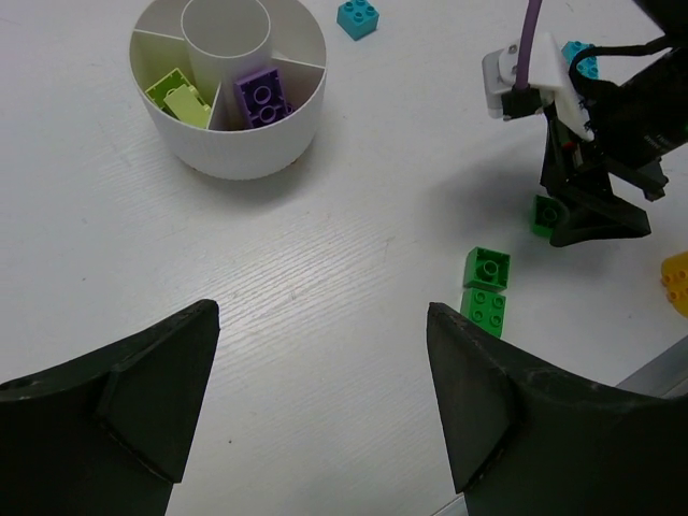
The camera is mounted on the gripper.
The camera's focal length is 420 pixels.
Suppose you tipped the photo onto its side so its top edge faced right. Which of the bright green lego seen at x=484, y=306 or the purple brick seen at x=259, y=94 would sit nearer the left edge?
The bright green lego.
Suppose a bug flipped the camera feed horizontally. Would the purple brick seen at x=259, y=94 then show up to the right or left of the bright green lego seen at x=484, y=306?
Right.
If I push the bright green lego seen at x=484, y=306 from its right side, will it move toward the centre or away from the centre of the photo?
Toward the centre.
